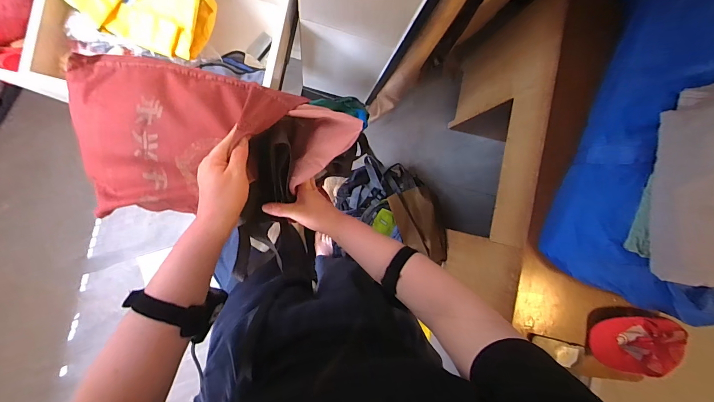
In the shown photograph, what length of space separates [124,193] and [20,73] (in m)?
0.564

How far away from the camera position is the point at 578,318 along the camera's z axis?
2.914 ft

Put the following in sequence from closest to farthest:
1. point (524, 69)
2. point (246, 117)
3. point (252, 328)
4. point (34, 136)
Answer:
point (246, 117), point (252, 328), point (524, 69), point (34, 136)

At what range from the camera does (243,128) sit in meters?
0.441

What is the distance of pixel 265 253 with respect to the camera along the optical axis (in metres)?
0.606

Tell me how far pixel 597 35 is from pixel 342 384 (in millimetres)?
1004

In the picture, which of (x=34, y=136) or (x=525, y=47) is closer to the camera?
(x=525, y=47)

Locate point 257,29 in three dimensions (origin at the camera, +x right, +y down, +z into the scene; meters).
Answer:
(-0.321, -0.553, 1.061)

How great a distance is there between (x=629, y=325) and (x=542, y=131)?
1.863 feet

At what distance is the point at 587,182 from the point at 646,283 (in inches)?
9.62

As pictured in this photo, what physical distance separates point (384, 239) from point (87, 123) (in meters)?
0.505

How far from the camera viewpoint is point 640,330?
2.907 ft

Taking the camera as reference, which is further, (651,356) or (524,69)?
(524,69)

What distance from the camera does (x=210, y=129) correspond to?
486 millimetres

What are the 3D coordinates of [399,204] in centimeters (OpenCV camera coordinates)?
(17.8, 1.3, 137.9)

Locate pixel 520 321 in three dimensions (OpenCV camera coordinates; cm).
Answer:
(43.7, 32.2, 88.1)

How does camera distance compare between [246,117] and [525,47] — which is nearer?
[246,117]

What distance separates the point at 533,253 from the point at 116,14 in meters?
1.245

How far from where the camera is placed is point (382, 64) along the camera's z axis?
1125 millimetres

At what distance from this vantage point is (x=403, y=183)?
1415 mm

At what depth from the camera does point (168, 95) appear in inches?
20.02

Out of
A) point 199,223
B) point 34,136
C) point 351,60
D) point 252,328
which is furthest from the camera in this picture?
point 34,136

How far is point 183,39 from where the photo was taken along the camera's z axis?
0.863 m
